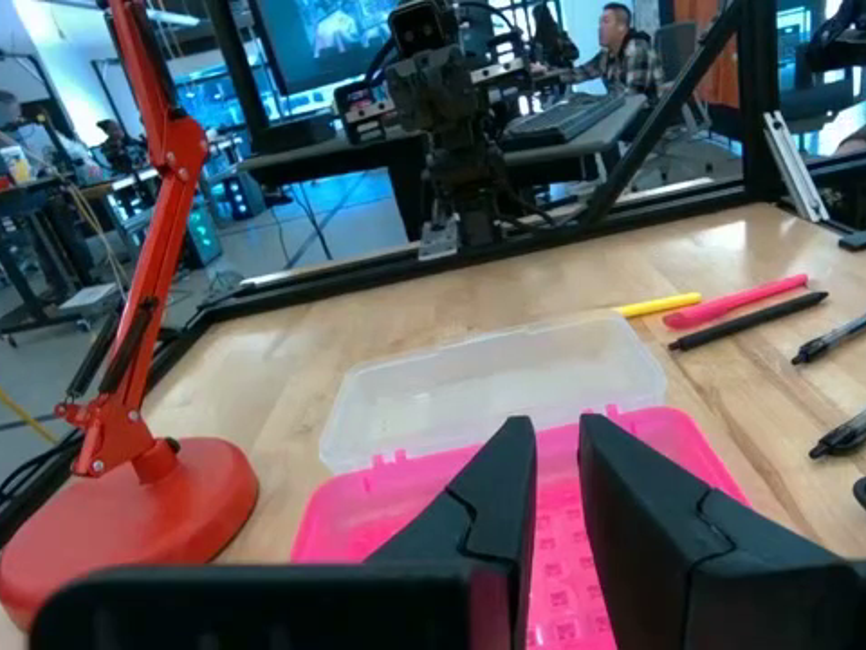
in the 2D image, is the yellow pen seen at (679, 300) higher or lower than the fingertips higher
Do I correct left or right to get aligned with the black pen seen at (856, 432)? right
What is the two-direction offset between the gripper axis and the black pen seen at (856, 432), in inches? 7 to the right, then 4 down
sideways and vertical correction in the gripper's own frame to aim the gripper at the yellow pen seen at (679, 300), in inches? 6 to the right, then 4 down
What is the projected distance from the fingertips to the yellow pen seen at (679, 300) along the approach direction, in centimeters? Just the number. 40
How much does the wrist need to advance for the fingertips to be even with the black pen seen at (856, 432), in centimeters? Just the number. 19
